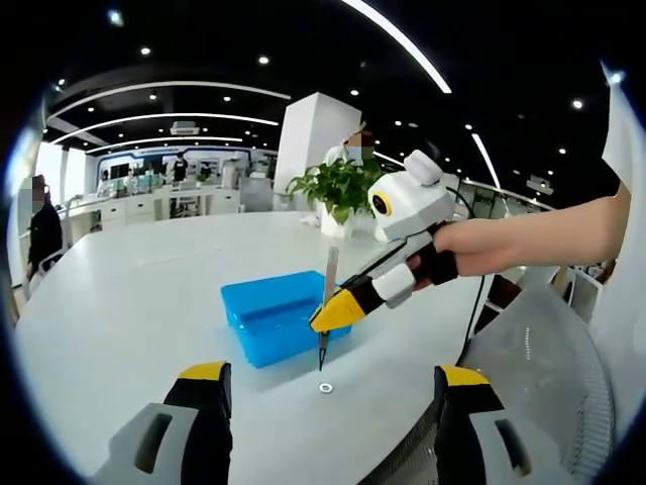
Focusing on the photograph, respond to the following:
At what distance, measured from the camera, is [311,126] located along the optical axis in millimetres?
2573

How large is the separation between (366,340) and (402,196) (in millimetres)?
209

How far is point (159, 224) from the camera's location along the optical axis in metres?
0.70

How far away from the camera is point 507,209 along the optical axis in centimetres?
401.4

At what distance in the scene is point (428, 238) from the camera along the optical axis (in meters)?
0.17

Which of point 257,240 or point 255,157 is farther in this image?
point 255,157

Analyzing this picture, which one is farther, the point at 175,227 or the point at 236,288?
the point at 175,227

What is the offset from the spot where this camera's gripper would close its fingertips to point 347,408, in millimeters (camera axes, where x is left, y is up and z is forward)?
(-10, -92, 68)

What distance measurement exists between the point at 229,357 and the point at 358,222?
1.12 metres

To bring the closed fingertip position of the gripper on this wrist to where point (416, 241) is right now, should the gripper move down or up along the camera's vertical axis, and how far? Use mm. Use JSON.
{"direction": "up", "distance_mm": 77}

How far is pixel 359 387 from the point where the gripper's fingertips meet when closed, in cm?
13.1

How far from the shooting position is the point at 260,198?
8.196 ft

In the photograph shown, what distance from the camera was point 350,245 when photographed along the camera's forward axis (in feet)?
2.47

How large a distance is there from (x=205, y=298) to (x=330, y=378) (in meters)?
0.25

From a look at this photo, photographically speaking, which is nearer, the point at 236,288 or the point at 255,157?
the point at 236,288

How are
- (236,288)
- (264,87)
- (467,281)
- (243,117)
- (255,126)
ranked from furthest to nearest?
1. (255,126)
2. (243,117)
3. (264,87)
4. (467,281)
5. (236,288)

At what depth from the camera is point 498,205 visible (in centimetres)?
415.2

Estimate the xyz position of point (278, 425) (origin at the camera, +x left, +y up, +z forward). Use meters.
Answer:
(0.053, -0.152, 0.151)

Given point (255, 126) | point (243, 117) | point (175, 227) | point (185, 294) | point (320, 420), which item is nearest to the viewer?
point (320, 420)

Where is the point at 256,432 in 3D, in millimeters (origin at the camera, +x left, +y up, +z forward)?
(71, -155, 138)

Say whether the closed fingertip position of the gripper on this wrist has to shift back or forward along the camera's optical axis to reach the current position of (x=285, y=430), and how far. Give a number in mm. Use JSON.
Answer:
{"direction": "forward", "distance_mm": 32}

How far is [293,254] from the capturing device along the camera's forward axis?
23.04 inches

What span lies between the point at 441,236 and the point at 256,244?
56.7 cm

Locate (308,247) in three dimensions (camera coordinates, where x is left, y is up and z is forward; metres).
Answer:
(0.083, 0.050, 0.665)

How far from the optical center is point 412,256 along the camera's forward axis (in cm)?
17.4

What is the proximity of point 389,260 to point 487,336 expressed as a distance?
0.25 meters

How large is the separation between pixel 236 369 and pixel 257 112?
471.2cm
